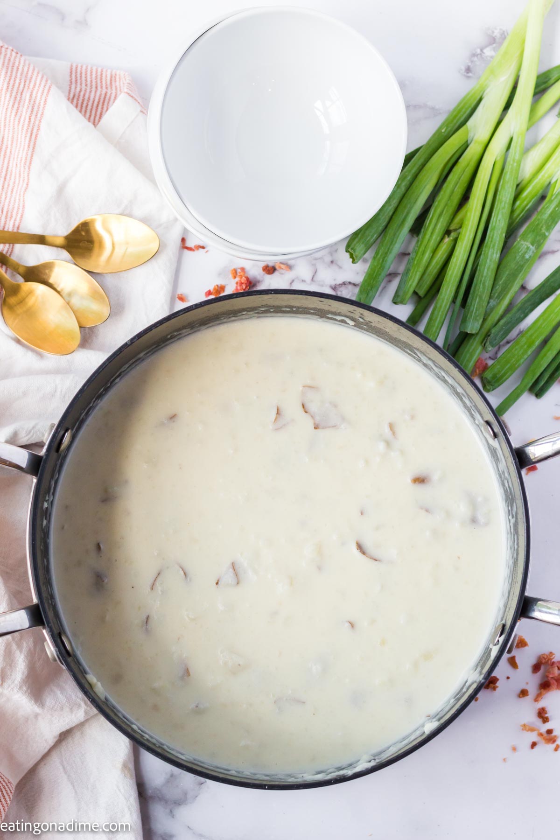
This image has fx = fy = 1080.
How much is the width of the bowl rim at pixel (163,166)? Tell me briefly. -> 150 mm or so.
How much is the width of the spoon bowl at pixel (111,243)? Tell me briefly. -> 36 mm or so.
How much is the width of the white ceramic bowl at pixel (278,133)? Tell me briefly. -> 152 mm or so.
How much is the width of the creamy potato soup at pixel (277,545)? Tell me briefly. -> 263 mm or so.
